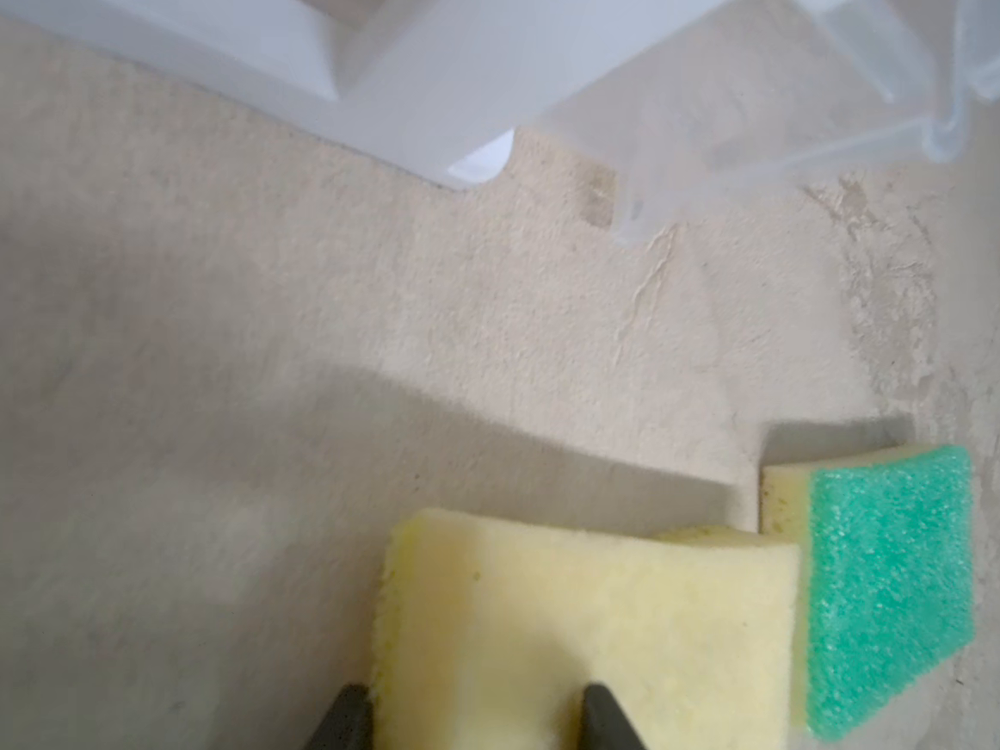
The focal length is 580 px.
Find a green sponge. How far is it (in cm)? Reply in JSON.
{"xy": [879, 514], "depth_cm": 17.9}
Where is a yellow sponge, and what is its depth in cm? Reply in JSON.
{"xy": [517, 610], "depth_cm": 8.4}
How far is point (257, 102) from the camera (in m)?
0.090
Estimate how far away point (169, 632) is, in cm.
8.4
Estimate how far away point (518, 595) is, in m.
0.084
